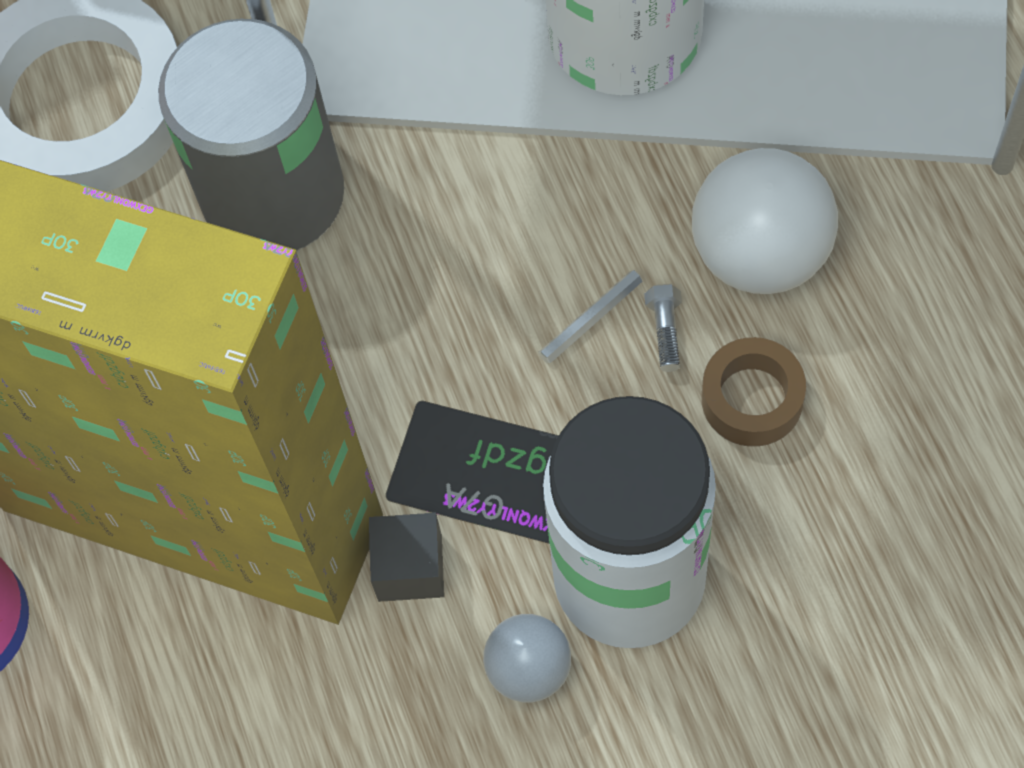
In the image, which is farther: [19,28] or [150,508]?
[19,28]

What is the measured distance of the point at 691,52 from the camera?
103.9cm

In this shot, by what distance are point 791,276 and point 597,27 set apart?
0.506 ft

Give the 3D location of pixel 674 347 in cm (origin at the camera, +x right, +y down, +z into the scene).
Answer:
(7.9, -1.8, 98.8)

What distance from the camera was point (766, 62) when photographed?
41.46 inches

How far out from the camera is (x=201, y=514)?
0.858 meters

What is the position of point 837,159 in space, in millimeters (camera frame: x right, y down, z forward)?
(165, -114, 1036)

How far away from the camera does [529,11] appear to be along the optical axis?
42.25 inches

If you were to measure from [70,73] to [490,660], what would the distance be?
1.324 feet

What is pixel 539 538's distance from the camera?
963mm

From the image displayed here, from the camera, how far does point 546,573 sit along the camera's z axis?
0.957 meters

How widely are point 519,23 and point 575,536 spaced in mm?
349

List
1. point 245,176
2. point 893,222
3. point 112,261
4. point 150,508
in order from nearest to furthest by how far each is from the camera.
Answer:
point 112,261 → point 150,508 → point 245,176 → point 893,222

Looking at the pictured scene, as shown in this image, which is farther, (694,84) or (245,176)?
(694,84)

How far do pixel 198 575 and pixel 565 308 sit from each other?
0.727ft

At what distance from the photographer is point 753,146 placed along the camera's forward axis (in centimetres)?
103.8

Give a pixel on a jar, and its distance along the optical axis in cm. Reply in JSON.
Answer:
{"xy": [629, 520], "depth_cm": 81.3}

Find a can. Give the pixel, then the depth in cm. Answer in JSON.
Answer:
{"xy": [253, 131], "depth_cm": 93.3}

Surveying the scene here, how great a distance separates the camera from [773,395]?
98.7cm
